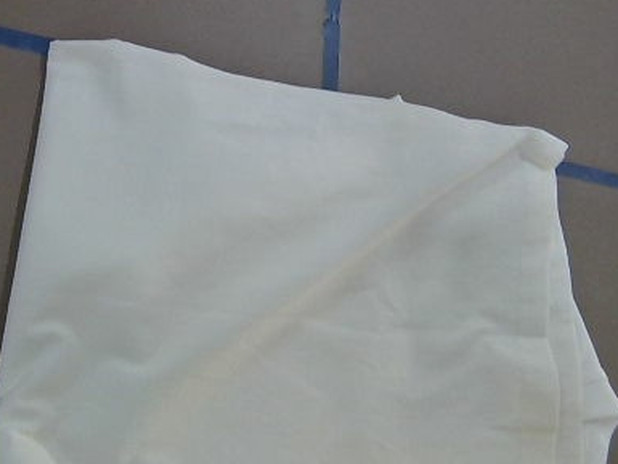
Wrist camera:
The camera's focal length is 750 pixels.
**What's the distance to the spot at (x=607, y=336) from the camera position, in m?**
0.466

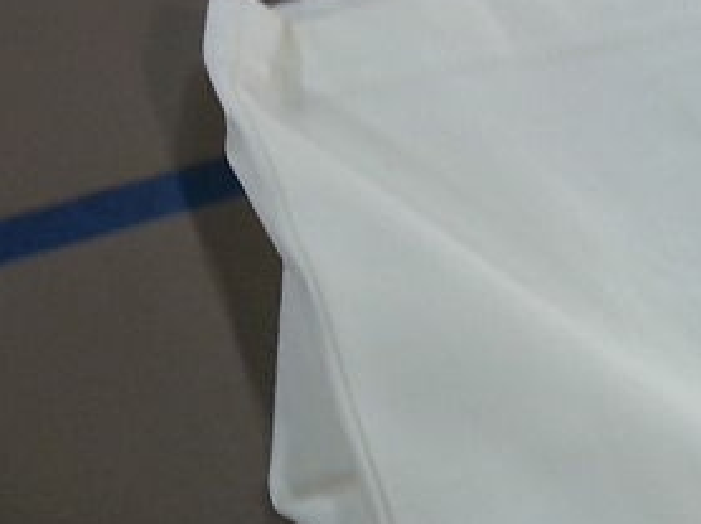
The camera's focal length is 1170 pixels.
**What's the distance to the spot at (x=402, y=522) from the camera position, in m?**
0.239

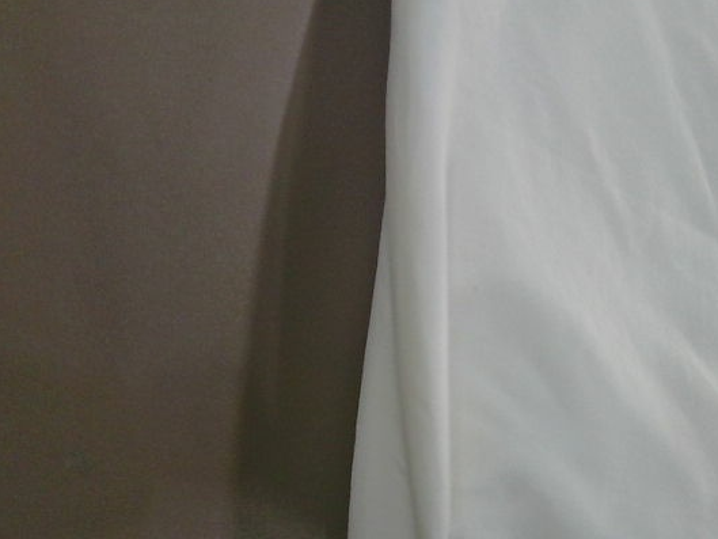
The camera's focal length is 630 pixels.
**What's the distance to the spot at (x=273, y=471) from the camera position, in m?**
0.169

